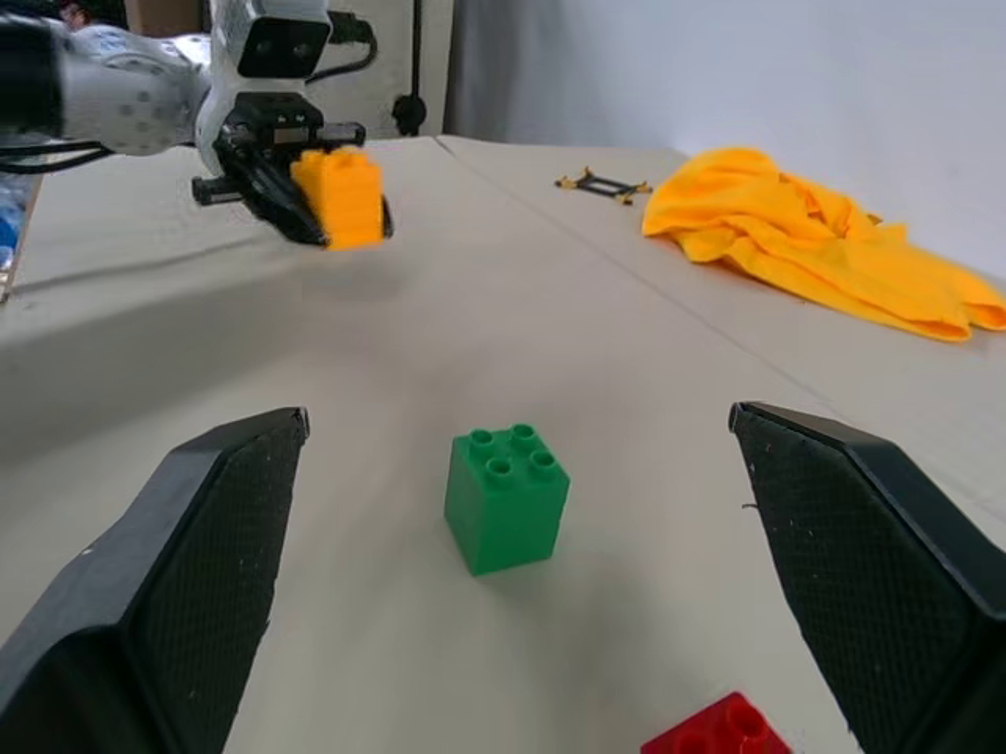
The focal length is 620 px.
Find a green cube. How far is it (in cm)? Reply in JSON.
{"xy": [508, 486], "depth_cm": 20.8}
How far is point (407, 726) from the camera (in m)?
0.17
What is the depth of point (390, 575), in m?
0.21
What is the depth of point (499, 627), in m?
0.20
